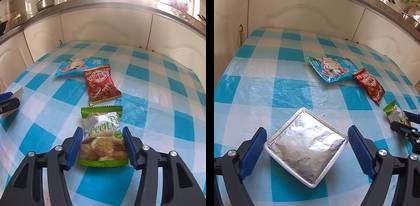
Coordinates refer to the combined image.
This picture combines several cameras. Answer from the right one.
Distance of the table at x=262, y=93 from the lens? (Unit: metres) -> ~0.155 m
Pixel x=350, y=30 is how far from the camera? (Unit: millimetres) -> ~390 mm
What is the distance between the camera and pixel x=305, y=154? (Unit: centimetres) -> ~10.2 cm
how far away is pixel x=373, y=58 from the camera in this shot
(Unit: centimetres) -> ~38.8 cm
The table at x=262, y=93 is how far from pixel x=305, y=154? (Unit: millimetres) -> ~103 mm
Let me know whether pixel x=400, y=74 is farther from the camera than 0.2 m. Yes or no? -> Yes
